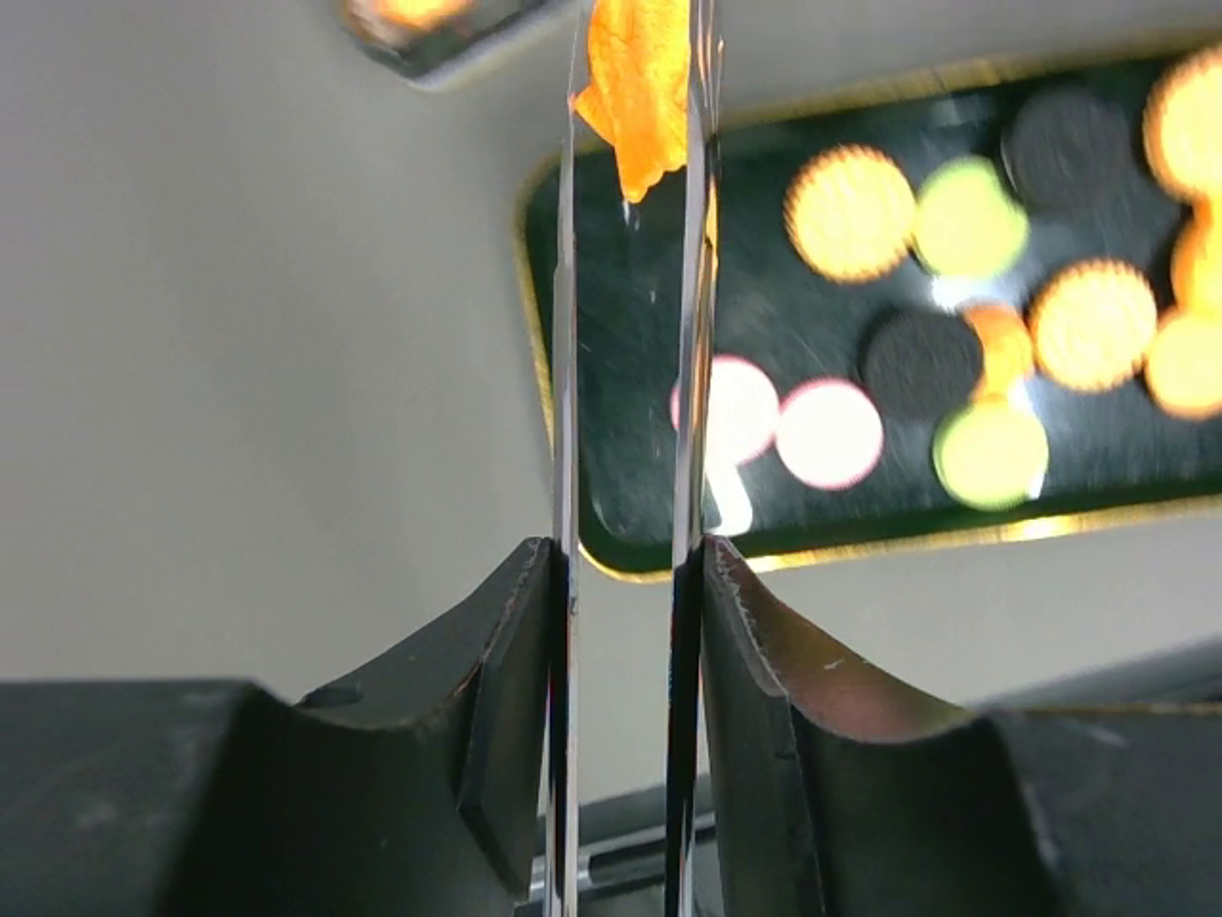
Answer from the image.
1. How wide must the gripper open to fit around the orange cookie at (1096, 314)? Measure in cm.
Best guess: 4.8 centimeters.
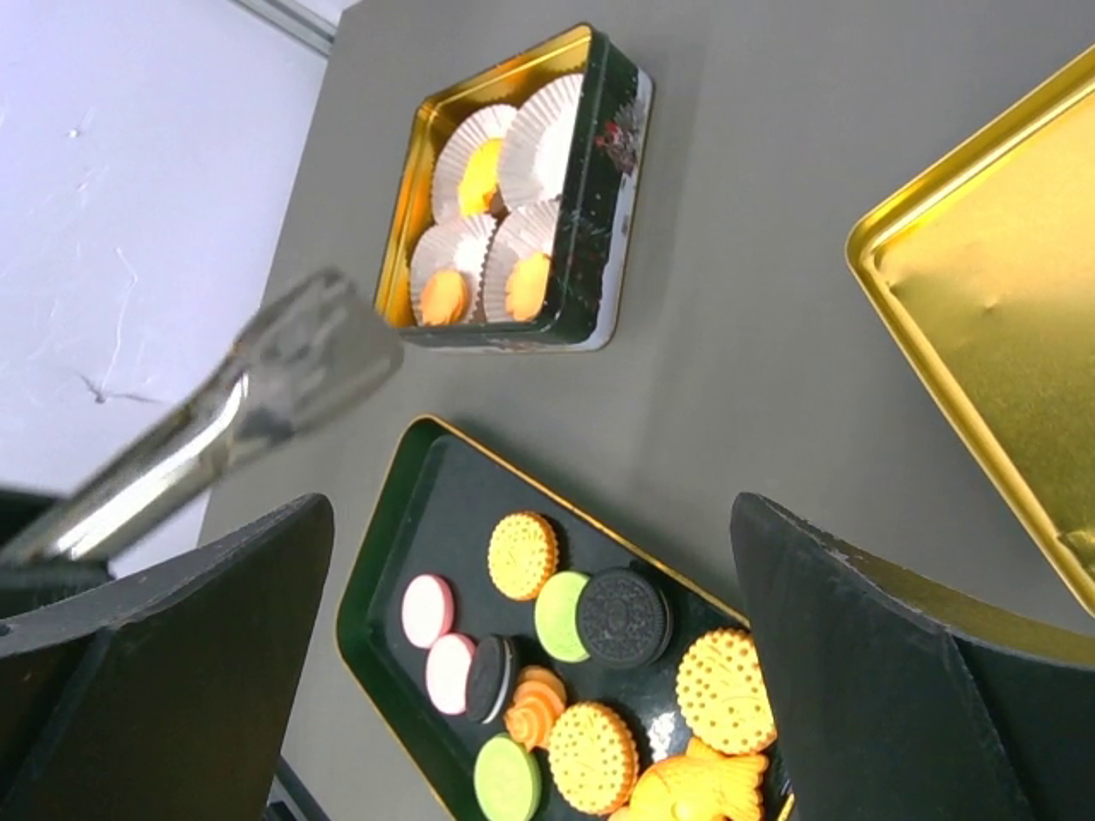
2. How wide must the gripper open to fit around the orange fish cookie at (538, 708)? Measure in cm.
Best guess: 2.5 centimeters.
